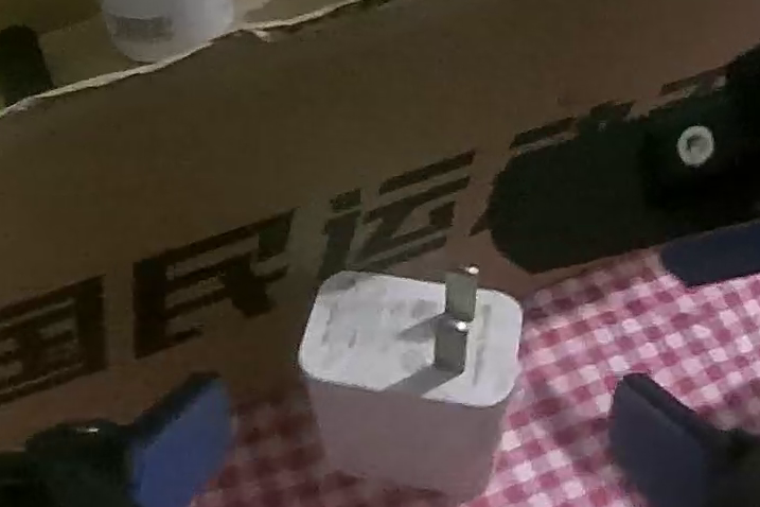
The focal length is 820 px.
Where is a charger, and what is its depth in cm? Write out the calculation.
Position in the image: (408, 366)
Edges: (300, 345), (511, 395)
Apparent span = sqrt((511 - 300)^2 + (395 - 345)^2) = 217 px
Actual span: about 4.4 cm
Depth = focal length * actual span / apparent span = 820 * 4.4 / 217 = 16.6 cm
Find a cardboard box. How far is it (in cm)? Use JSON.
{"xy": [143, 227], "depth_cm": 14.2}
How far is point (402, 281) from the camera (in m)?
0.172
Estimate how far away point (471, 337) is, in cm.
16.4
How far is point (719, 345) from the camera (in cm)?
21.8
